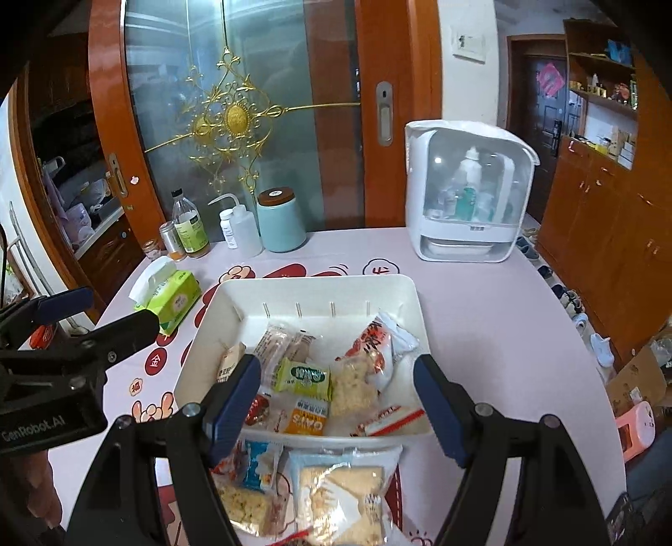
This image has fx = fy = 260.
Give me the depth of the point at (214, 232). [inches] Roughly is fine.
About 28 in
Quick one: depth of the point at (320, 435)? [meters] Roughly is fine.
About 0.28 m
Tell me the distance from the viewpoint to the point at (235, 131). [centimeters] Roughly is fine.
About 51 cm
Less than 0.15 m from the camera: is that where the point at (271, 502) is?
No
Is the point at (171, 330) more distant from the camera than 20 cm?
Yes
